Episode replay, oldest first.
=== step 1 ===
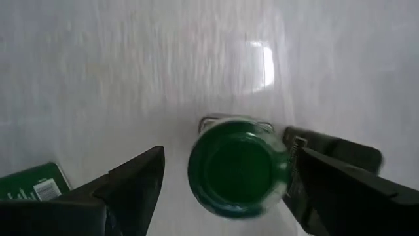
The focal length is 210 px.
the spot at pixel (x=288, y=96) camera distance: 19.2 centimetres
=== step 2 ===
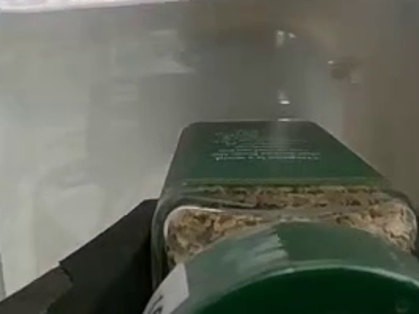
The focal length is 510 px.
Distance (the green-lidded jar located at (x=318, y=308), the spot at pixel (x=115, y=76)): 13.7 centimetres
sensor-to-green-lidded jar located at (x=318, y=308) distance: 5.6 centimetres
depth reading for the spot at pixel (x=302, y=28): 16.7 centimetres
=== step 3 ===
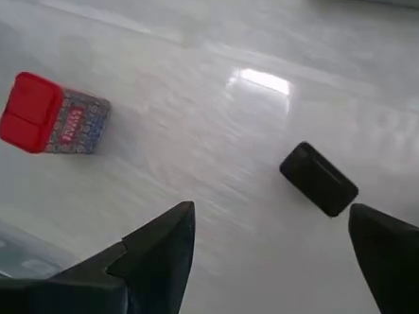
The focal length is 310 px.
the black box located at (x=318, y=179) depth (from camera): 22.1 centimetres
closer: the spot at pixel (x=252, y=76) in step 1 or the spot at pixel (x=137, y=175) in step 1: the spot at pixel (x=137, y=175) in step 1
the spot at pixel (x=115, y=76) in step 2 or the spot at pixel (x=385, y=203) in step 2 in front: the spot at pixel (x=385, y=203) in step 2
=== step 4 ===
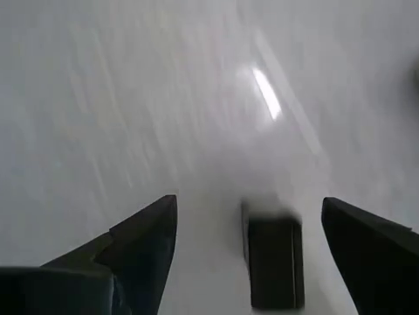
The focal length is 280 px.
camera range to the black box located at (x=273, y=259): 15.7 centimetres
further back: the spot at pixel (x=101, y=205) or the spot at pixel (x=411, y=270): the spot at pixel (x=101, y=205)
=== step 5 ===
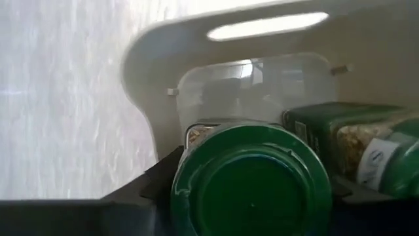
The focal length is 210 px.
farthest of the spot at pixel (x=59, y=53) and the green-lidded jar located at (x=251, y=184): the spot at pixel (x=59, y=53)
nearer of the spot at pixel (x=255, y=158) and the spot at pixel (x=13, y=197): the spot at pixel (x=255, y=158)
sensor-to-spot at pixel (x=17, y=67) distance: 17.7 centimetres
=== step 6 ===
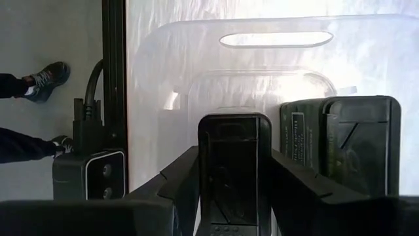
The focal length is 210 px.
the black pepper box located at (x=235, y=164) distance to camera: 8.9 centimetres
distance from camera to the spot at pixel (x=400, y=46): 16.5 centimetres
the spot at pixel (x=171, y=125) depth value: 18.6 centimetres
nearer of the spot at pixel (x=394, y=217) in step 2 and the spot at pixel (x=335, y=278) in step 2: the spot at pixel (x=335, y=278) in step 2
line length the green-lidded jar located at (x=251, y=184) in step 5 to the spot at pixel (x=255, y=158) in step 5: 0.8 centimetres
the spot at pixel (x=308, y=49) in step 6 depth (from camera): 17.2 centimetres
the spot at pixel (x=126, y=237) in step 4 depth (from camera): 7.3 centimetres
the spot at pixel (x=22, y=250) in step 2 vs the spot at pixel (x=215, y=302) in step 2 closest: the spot at pixel (x=215, y=302) in step 2
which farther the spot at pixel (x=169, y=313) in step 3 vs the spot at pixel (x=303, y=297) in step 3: the spot at pixel (x=303, y=297) in step 3
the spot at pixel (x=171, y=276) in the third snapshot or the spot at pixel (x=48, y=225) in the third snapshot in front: the spot at pixel (x=171, y=276) in the third snapshot
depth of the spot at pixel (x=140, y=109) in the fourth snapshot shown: 25.6 centimetres
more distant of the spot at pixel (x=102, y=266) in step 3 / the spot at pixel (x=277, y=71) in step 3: the spot at pixel (x=277, y=71) in step 3
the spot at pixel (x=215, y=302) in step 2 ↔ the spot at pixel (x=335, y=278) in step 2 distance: 1.3 centimetres
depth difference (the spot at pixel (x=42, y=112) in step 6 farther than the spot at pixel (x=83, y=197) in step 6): 76.5 centimetres
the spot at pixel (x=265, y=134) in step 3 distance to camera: 31.6 centimetres
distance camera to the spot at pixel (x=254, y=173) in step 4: 24.4 centimetres
